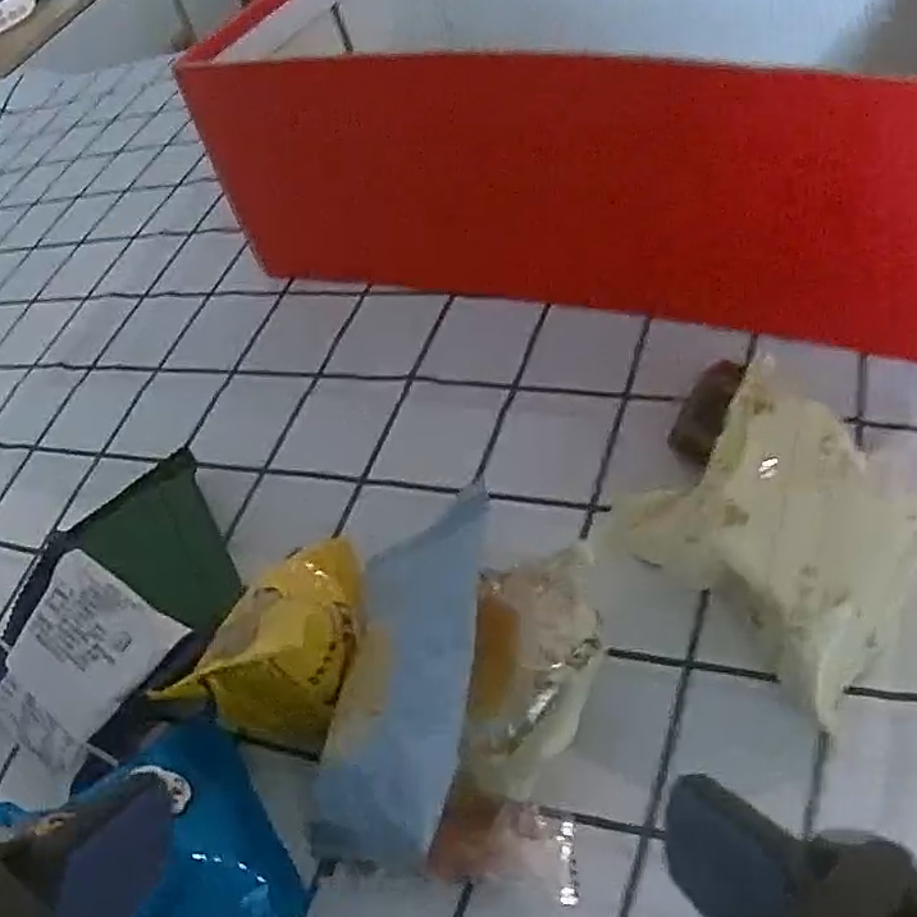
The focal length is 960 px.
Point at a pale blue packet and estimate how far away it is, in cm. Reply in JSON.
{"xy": [391, 754], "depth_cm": 20.3}
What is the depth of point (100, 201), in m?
0.489
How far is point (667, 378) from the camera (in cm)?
30.3
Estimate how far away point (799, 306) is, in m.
0.284
